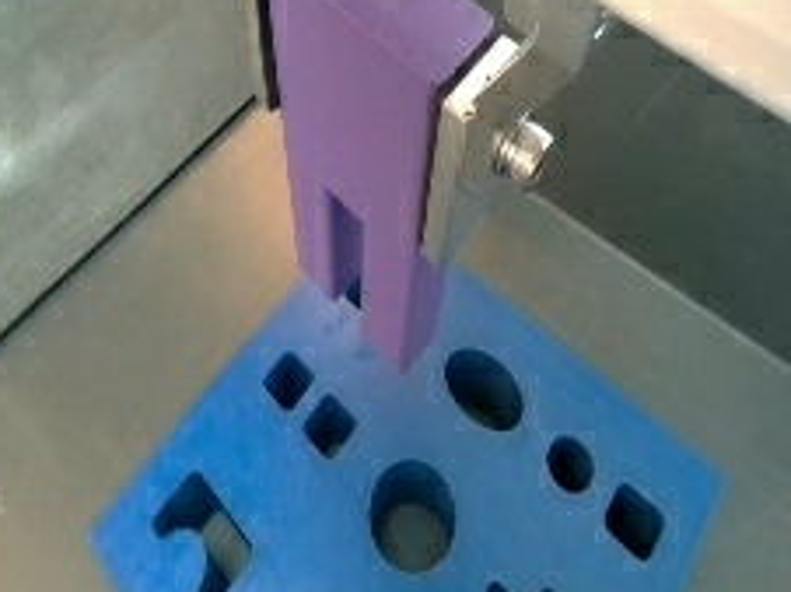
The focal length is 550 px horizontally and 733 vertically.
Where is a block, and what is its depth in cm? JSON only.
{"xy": [369, 40], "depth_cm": 11.7}
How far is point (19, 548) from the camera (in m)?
0.34
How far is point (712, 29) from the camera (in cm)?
6.5
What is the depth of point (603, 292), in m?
0.38
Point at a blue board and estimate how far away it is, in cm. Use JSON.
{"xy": [488, 527], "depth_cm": 26.7}
